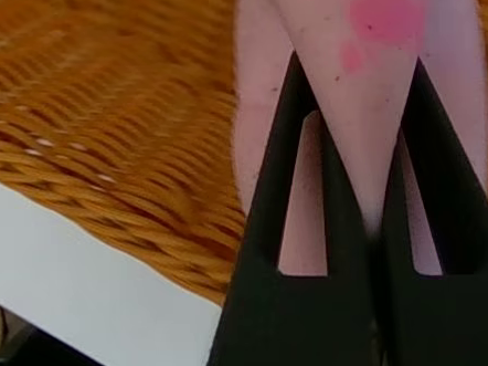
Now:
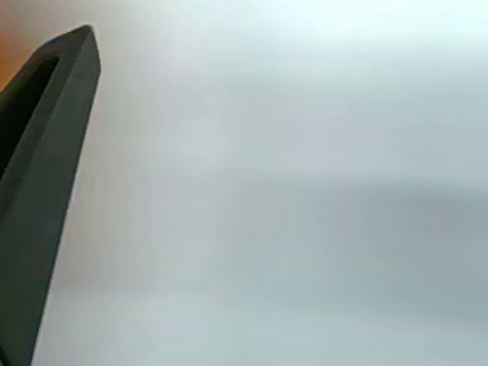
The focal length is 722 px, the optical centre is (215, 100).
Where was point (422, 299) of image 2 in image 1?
out of view
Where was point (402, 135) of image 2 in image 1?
out of view
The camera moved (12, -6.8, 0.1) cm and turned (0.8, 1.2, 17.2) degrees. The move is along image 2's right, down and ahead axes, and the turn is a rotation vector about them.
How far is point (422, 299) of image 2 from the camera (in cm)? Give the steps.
Same point in image 1: out of view, so can't triangulate
Depth by eye ~ 28.2 cm
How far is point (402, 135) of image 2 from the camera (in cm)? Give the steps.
Same point in image 1: out of view, so can't triangulate
Depth by eye ~ 27.6 cm
